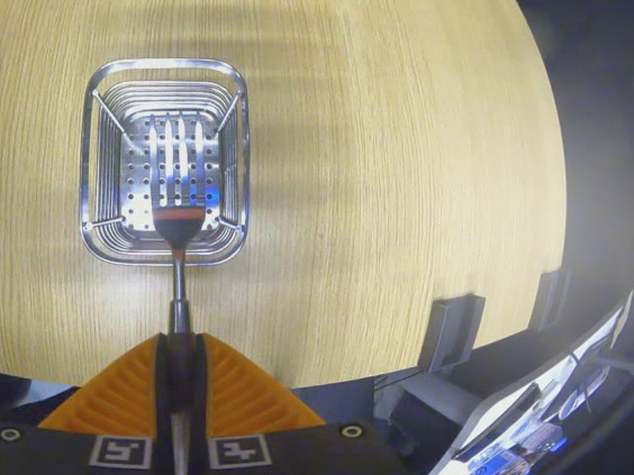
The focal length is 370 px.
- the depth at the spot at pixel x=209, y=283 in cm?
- Around 25.8 centimeters.
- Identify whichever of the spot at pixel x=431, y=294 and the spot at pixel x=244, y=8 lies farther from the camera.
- I'd go with the spot at pixel x=431, y=294.
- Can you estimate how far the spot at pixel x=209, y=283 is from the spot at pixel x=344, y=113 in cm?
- approx 18.0 centimeters
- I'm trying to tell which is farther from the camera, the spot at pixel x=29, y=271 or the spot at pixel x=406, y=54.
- The spot at pixel x=406, y=54 is more distant.
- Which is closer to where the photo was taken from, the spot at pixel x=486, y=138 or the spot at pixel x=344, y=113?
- The spot at pixel x=344, y=113.
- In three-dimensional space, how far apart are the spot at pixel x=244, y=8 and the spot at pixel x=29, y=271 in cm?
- Roughly 29.7 centimeters in a straight line.
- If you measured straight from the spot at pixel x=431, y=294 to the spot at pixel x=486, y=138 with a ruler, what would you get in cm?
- I'd say 17.4 centimeters.
